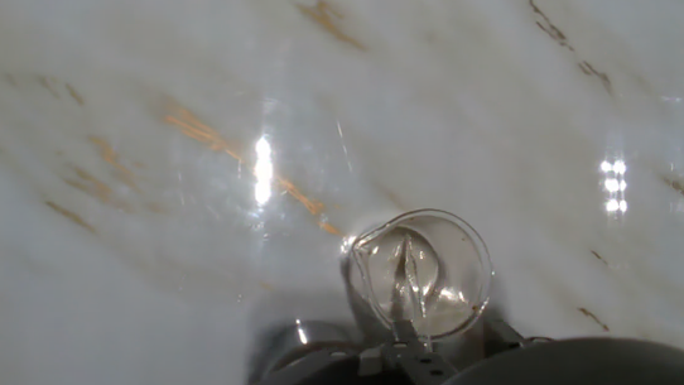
Estimate the camera's range to the spot at x=415, y=134. -> roughly 326 mm
Guess how far the spot at x=189, y=303 is from the lens. -> roughly 301 mm
What's the distance between the spot at x=242, y=335 and the spot at x=346, y=268? -> roughly 66 mm
What's the distance from my viewpoint to the spot at x=471, y=18? -> roughly 336 mm
Estimate the camera's range to the spot at x=308, y=269. -> roughly 311 mm
Estimate the real-world distance between the spot at x=265, y=66 and the spot at x=308, y=269. -> roughly 114 mm
depth from camera for the spot at x=242, y=335 -> roughly 303 mm
what is distance between the spot at x=471, y=18 and the spot at x=415, y=134 -> roughly 77 mm
